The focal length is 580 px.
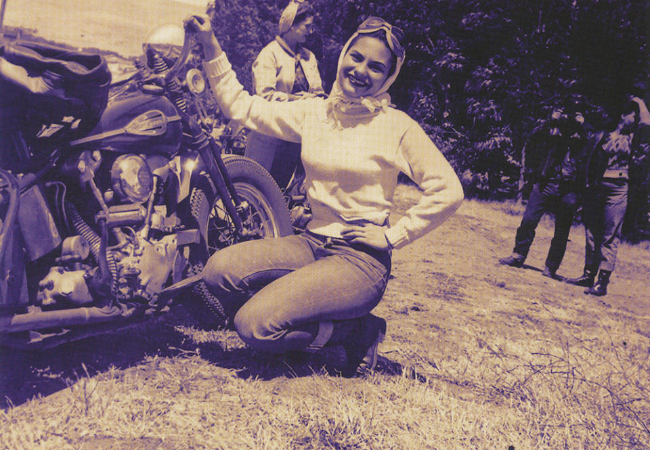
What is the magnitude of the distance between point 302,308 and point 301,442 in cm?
58

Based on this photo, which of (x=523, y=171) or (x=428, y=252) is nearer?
(x=428, y=252)

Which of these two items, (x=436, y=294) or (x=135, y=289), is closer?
(x=135, y=289)

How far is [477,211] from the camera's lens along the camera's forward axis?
12.0 meters

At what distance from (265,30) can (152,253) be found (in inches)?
868

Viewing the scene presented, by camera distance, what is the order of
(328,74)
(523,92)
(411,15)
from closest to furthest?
(523,92) → (411,15) → (328,74)

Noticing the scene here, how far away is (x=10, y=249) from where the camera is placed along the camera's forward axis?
2428mm

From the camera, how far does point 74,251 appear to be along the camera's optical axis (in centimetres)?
270

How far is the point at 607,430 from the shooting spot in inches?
107

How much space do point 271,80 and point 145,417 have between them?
3.03 meters

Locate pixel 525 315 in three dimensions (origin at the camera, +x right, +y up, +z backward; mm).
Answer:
(1657, -749, -4801)

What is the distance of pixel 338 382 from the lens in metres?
3.00

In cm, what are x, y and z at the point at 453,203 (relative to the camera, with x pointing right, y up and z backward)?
(60, 10, -270)

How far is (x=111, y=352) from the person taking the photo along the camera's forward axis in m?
3.31

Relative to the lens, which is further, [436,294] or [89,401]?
[436,294]

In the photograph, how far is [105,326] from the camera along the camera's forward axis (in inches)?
112

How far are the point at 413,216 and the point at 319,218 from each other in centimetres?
50

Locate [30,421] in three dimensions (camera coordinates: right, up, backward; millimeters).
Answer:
(-1257, -842, -2484)

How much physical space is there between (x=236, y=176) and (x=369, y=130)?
4.50 ft

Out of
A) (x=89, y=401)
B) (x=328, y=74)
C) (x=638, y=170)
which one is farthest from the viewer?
(x=328, y=74)

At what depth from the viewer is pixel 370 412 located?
2.63 m

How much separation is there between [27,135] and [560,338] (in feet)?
12.1

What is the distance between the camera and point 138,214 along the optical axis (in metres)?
2.91
